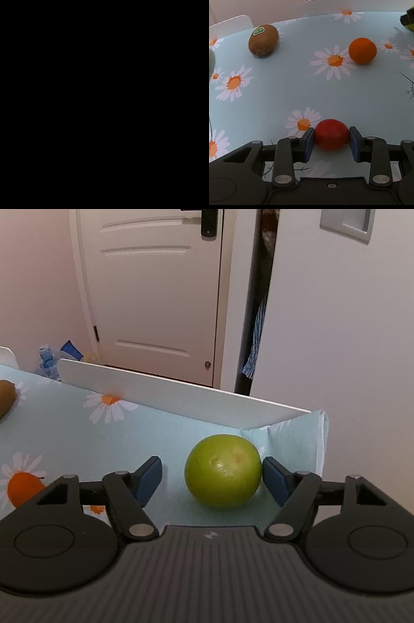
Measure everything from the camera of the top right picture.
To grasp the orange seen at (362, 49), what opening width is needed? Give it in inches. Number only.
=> 1.4
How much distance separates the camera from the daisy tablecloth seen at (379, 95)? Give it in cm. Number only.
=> 19.7
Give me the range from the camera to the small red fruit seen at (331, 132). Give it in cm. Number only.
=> 13.7
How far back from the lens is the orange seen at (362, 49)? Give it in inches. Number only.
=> 8.0
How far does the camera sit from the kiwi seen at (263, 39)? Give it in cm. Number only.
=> 22.0
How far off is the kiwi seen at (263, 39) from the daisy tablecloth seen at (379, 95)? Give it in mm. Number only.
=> 180
